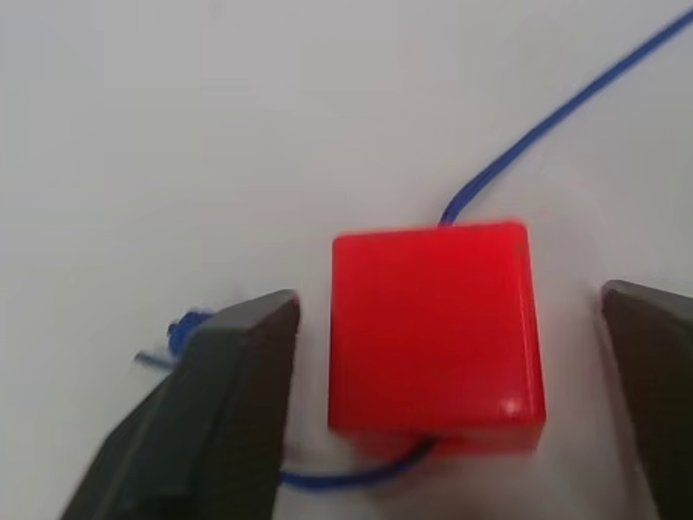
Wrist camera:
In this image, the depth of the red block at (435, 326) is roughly 8.9 centimeters.
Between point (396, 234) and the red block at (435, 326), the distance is 1.5 centimeters.
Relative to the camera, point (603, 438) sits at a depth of 9.7 centimeters.
